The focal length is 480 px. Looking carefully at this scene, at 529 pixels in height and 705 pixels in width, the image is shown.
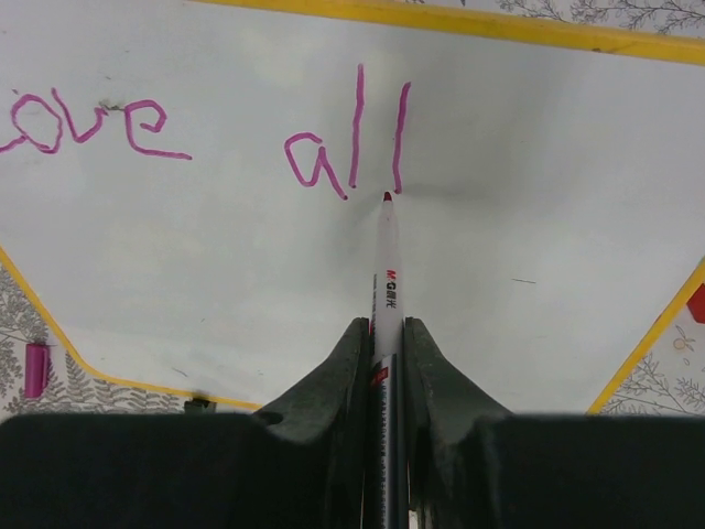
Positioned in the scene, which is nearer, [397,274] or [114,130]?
[397,274]

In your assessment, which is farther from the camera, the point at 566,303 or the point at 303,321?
the point at 303,321

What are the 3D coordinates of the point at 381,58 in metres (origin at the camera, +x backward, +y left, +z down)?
(-0.154, -0.010, -0.066)

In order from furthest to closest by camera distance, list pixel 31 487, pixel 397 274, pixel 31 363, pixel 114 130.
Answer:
pixel 31 363 > pixel 114 130 > pixel 397 274 > pixel 31 487

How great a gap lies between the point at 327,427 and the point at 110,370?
0.338 metres

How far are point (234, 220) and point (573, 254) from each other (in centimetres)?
14.8

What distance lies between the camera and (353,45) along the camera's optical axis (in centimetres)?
15.3

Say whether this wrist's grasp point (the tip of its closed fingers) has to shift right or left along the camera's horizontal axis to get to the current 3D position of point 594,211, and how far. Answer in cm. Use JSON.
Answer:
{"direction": "right", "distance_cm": 8.2}

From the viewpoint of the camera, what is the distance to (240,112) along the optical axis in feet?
0.588

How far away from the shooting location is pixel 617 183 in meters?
0.166

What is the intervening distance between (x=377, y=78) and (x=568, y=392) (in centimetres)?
20.4

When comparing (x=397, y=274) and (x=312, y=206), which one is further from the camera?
(x=312, y=206)

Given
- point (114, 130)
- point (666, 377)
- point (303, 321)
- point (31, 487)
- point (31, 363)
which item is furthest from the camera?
point (31, 363)

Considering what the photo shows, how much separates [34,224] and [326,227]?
15.4 cm

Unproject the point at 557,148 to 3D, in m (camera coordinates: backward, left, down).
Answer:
(-0.161, -0.072, -0.041)

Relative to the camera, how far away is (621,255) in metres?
0.187

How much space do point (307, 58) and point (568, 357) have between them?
0.624 ft

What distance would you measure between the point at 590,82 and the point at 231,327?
22.1cm

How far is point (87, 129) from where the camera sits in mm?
200

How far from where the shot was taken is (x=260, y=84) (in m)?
0.169

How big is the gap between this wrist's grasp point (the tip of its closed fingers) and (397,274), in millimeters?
17

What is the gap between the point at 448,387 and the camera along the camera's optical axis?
0.293 ft

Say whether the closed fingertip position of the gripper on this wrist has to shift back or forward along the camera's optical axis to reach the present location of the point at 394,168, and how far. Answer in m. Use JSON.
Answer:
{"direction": "forward", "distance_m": 0.032}

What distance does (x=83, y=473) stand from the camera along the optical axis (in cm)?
3.3

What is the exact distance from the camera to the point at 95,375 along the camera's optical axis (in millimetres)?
362

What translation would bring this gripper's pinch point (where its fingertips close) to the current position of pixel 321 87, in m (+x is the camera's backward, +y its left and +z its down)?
(-0.017, 0.022, -0.081)

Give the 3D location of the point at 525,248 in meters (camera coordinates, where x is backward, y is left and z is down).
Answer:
(-0.195, -0.073, -0.007)
